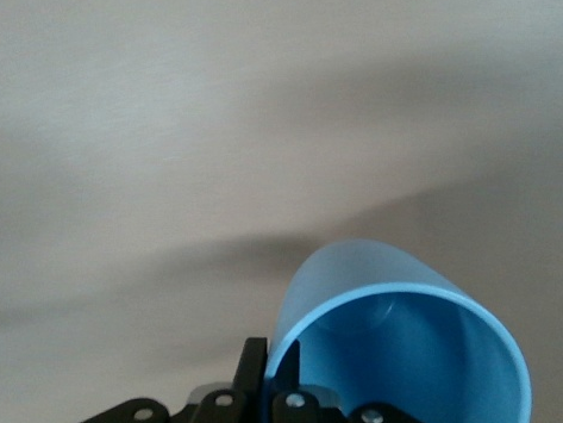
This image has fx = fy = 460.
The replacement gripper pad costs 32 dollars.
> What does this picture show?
The picture shows a blue cup held by a black gripper against a plain, pale surface with soft shadows.
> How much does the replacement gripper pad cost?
32 dollars
> How do pixel (432,35) and the cup near (416,353) compare, which is closer to the camera?
It looks like the cup near (416,353) is nearer.
> Distance between pixel (152,309) and the cup near (416,353) please
167 mm
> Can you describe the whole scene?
A black gripper with visible metal screws holds a blue cup by its rim at the bottom of the view. Behind it is a plain, pale greyish surface with soft, blurry shadows across it.
> How far is pixel (432,35) located from pixel (498,107)?
It comes to 57 mm.
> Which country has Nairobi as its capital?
Kenya
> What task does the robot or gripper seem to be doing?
Gripping a blue cup
